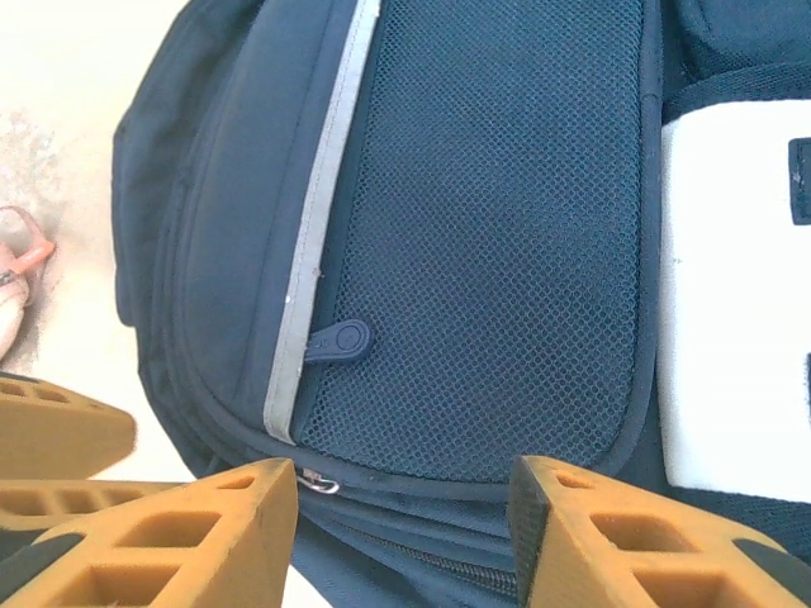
Q1. In the wrist image, what vertical offset does the backpack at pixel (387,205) have from the end effector's pointing axis?
A1. Jog 2.8 cm up.

Q2. What's the distance to the backpack from the camera position?
A2. Its depth is about 17.0 cm.

